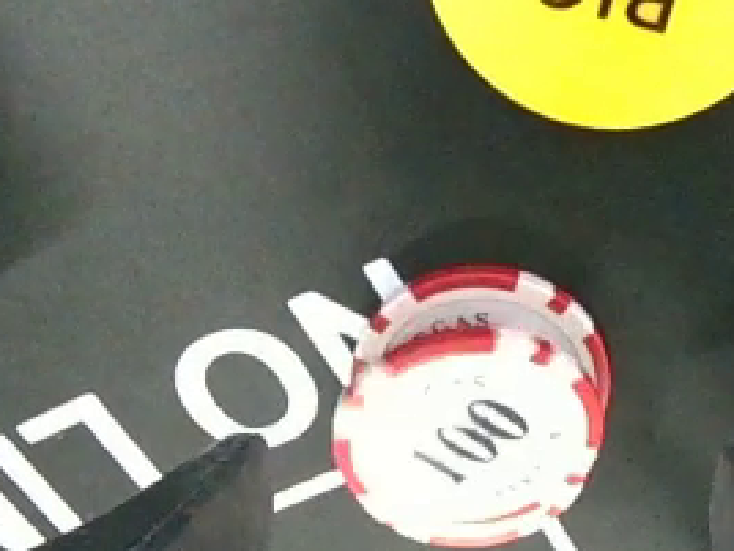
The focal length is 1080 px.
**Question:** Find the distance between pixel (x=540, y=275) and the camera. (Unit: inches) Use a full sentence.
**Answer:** The camera is separated from pixel (x=540, y=275) by 6.2 in.

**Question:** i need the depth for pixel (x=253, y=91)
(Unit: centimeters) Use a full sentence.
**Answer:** Along the camera's viewing axis, pixel (x=253, y=91) is 15.0 cm out.

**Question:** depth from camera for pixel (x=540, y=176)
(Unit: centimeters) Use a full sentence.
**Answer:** The camera is separated from pixel (x=540, y=176) by 15.0 cm.

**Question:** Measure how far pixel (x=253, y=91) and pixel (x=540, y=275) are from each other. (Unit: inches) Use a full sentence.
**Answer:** The vector from pixel (x=253, y=91) to pixel (x=540, y=275) has a length of 1.9 in.

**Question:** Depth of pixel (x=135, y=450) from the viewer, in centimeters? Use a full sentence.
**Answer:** From the lens, pixel (x=135, y=450) is about 18.1 cm away.

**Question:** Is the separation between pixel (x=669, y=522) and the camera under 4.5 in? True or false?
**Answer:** False.

